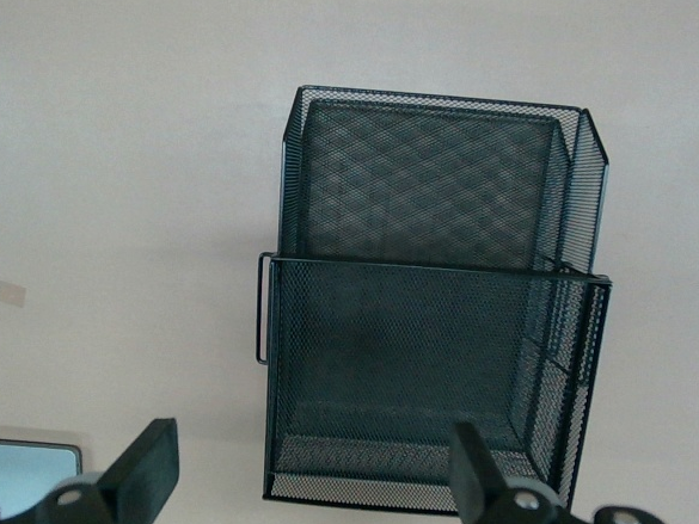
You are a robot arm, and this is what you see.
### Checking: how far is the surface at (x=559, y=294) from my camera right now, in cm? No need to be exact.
41 centimetres

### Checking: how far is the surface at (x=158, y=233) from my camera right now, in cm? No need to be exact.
48 centimetres

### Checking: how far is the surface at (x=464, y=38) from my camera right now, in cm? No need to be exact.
45 centimetres

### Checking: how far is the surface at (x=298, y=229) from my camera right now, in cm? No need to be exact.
42 centimetres

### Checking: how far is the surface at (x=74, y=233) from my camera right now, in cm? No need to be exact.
49 centimetres

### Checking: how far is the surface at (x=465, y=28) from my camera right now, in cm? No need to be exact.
44 centimetres

